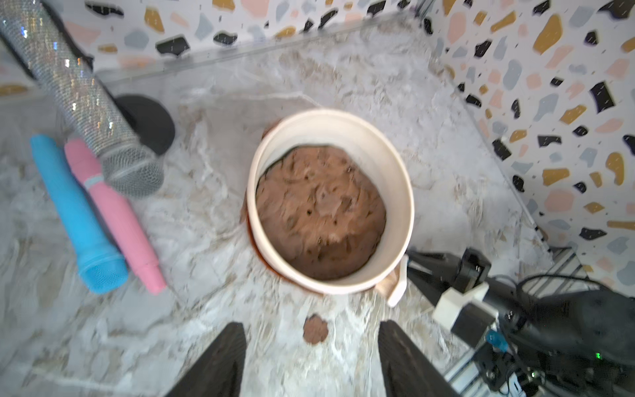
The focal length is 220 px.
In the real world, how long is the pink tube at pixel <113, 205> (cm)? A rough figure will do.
around 24 centimetres
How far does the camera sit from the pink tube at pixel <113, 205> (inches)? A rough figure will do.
Close to 13 inches.
